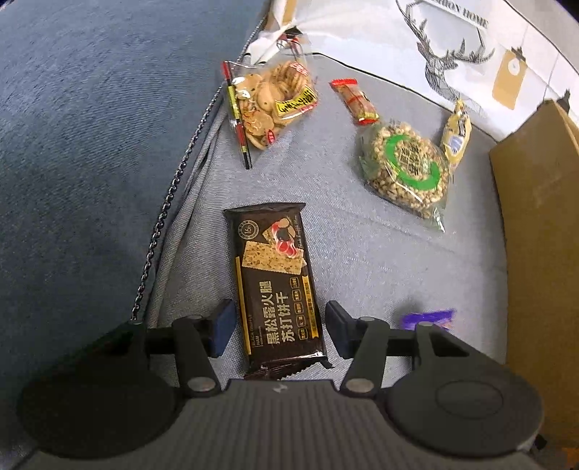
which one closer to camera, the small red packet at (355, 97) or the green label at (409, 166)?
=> The green label
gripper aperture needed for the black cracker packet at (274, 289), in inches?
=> 1.8 inches
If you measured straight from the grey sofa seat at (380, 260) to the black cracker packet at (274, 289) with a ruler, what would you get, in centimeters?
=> 8.6 centimeters
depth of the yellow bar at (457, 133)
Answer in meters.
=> 0.231 meters
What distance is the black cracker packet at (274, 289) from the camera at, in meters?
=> 0.158 meters
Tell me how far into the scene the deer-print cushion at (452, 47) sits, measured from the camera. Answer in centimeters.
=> 28.6 centimeters
